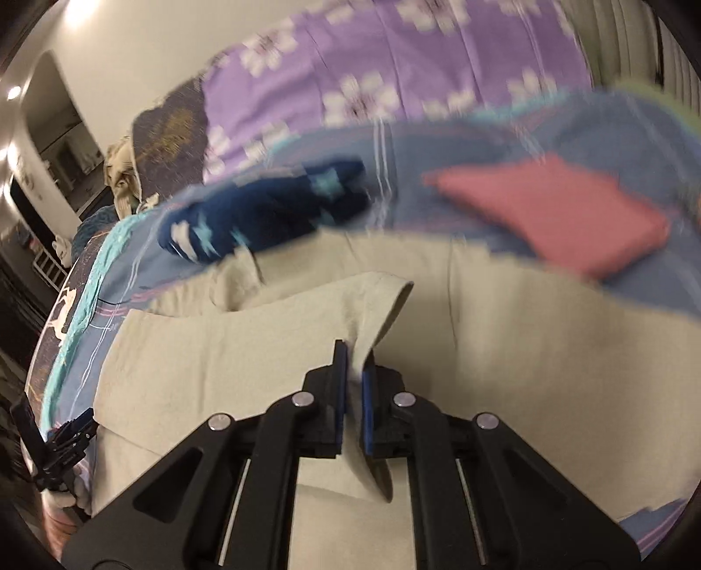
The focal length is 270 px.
1. Taking 300 mm as the threshold, is the folded pink garment @ column 552, row 215 beyond it from the camera?
No.
2. What is the depth value of the spot at pixel column 509, row 297 (millimetres)? Answer in a sentence.
That's 138 mm.
3. Compute the depth of the spot at pixel column 267, row 204 in camera coordinates. Give it in millimetres. Answer in a sentence.
The depth is 250 mm.
4. How far into the scene is the spot at pixel column 479, row 249, counting from the camera (millimetres)? Answer in a sentence.
The depth is 194 mm.
5. Given the spot at pixel column 368, row 374 and the spot at pixel column 200, row 271, return the one farther from the camera. Tell me briefly.
the spot at pixel column 200, row 271
6. Does the spot at pixel column 383, row 444 sit beyond the 40 mm mark from the camera?
Yes.
7. depth of the spot at pixel column 287, row 74
Give it in millimetres. Tell me briefly.
Estimated at 689 mm.
